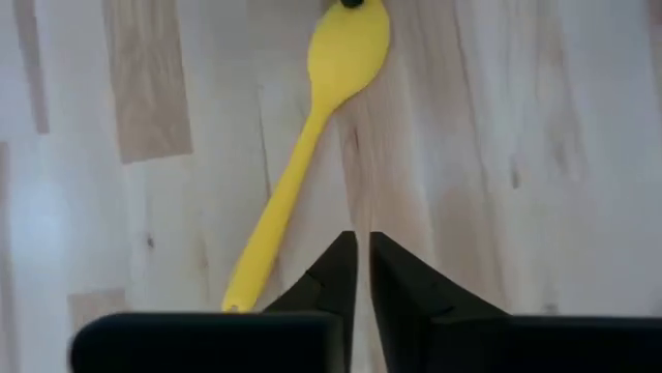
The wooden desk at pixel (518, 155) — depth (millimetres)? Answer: About 186 mm.
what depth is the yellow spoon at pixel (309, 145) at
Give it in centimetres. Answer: Somewhere near 18.9 cm.
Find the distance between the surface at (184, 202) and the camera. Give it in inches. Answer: Around 7.9 in.
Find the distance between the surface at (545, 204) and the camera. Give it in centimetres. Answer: I'd estimate 18.4 cm.
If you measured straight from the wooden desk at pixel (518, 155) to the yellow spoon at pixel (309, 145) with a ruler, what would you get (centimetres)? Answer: Just about 11.6 cm.
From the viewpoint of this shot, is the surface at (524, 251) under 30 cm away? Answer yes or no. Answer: yes
